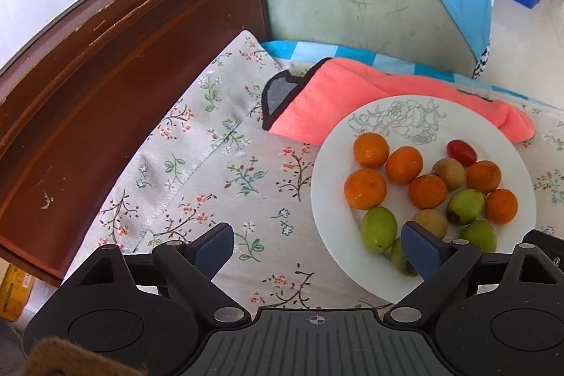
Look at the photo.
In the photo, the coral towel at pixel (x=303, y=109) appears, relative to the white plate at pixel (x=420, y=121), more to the left.
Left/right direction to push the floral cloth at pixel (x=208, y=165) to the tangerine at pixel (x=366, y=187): right.
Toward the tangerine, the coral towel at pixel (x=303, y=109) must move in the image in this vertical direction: down.
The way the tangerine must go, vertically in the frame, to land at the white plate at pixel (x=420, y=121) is up.
